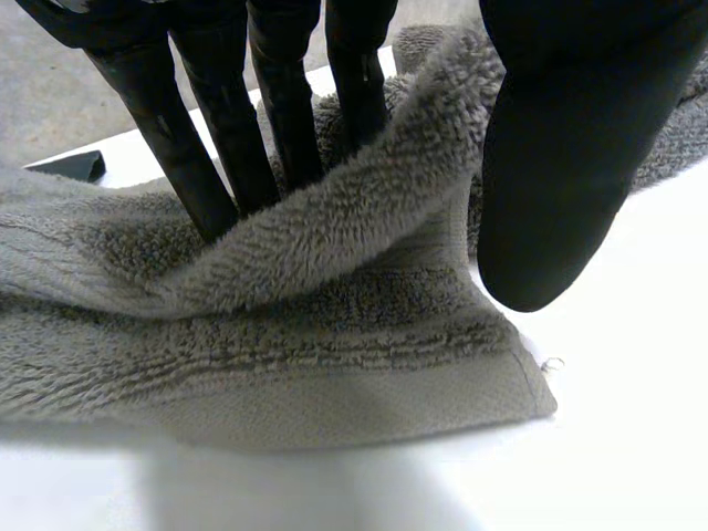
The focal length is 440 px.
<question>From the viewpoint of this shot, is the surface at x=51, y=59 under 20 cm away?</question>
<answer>no</answer>
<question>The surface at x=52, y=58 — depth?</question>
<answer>48.8 cm</answer>
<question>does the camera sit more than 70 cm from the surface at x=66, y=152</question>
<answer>no</answer>
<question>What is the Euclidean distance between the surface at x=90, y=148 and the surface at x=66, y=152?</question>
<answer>3.8 cm</answer>
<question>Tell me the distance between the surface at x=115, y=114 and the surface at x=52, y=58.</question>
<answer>8.2 cm</answer>
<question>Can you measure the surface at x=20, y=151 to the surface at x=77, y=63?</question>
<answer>12.2 cm</answer>
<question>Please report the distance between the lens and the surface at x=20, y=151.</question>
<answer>49.7 cm</answer>
